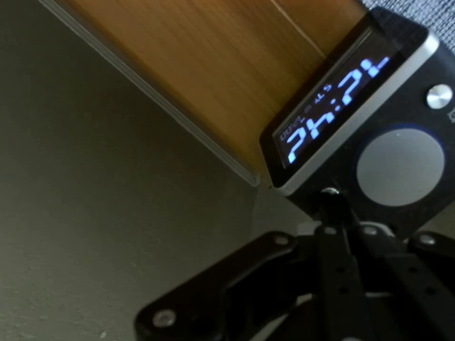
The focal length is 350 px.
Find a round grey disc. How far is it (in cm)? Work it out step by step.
Pixel: (401, 166)
Opposite edges: (360, 187), (441, 147)
Size in the image = √((441 - 360)² + (187 - 147)²) = 90 px
Physical size ≈ 4.0 cm
Distance from the camera = focal length · physical size / size in the image = 350 · 4.0 / 90 = 15.6 cm
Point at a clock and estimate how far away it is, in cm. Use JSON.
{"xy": [380, 122], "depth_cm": 15.4}
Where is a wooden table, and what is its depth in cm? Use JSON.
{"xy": [247, 47], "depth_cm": 20.4}
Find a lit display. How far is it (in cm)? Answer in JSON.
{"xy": [338, 101], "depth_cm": 17.3}
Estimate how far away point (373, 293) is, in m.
0.100
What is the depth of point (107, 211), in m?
0.444
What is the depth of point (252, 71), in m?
0.210
